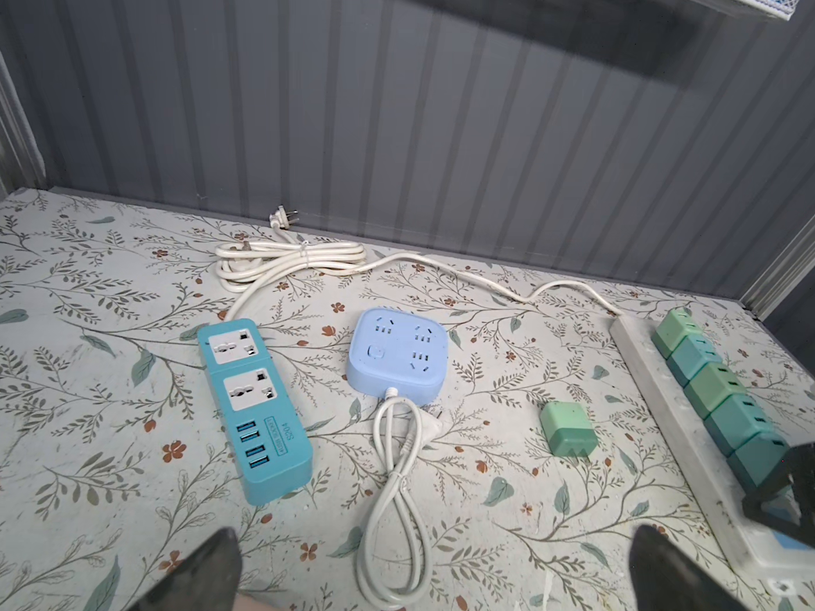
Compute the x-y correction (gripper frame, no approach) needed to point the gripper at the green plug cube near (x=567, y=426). right 13.2 cm, then down 16.2 cm
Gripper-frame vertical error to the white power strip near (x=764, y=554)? down 22.2 cm
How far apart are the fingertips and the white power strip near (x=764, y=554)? 38.9 cm
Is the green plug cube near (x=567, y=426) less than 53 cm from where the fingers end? yep
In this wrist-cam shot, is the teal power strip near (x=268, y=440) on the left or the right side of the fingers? left
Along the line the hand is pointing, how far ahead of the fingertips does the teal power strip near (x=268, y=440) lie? 16.7 cm
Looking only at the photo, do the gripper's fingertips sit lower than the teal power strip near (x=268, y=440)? yep
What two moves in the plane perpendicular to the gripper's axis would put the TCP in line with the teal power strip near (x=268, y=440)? left 12.1 cm, then down 11.6 cm
